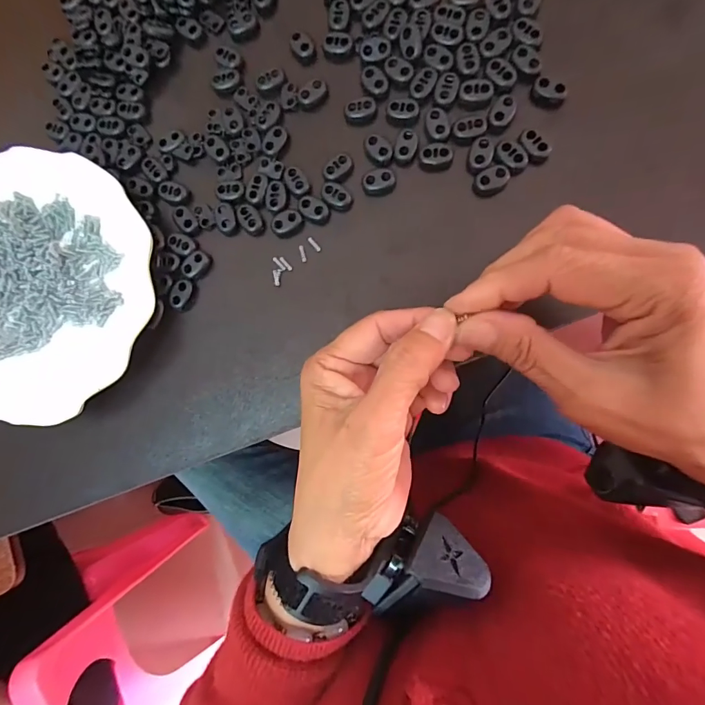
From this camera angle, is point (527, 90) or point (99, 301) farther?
point (99, 301)

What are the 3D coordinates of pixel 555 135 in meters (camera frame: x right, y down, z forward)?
(0.130, -0.139, 0.270)

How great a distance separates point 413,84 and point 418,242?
102mm

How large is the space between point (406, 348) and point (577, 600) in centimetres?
13.6

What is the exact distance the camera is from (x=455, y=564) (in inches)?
7.72

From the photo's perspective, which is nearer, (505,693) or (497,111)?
(505,693)

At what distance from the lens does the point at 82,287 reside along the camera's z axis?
29.9cm

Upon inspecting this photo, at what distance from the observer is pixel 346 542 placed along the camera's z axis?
0.184 metres

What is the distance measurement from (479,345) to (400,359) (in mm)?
35

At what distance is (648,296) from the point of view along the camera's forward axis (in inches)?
5.64

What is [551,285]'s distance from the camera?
15.5 cm

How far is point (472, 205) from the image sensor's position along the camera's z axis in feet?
0.899

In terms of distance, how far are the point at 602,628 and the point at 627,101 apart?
294 mm

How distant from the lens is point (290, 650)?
0.200 meters

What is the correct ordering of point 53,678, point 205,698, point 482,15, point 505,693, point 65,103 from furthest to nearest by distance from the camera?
1. point 53,678
2. point 65,103
3. point 482,15
4. point 205,698
5. point 505,693

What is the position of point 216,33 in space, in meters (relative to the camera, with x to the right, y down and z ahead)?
(-0.097, -0.229, 0.303)

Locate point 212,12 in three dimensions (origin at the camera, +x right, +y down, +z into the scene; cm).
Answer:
(-9.9, -24.1, 30.0)

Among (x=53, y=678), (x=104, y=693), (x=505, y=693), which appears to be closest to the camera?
(x=505, y=693)

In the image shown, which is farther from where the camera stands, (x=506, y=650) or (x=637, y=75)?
(x=637, y=75)

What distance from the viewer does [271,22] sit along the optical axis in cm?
30.0

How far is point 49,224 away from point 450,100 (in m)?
0.288

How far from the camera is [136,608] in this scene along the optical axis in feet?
2.637

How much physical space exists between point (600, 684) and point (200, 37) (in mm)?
428
